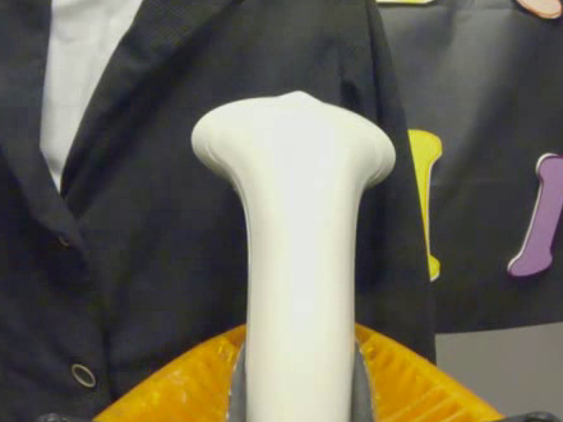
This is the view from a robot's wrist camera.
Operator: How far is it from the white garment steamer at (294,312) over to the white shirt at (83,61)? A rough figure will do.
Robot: around 27 cm
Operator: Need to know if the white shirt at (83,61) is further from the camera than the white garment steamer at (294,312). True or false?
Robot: true
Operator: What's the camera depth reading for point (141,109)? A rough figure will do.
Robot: around 25 cm
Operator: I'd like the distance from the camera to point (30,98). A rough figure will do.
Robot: around 25 cm
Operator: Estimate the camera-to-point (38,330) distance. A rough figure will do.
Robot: around 25 cm
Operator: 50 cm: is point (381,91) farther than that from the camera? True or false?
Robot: false
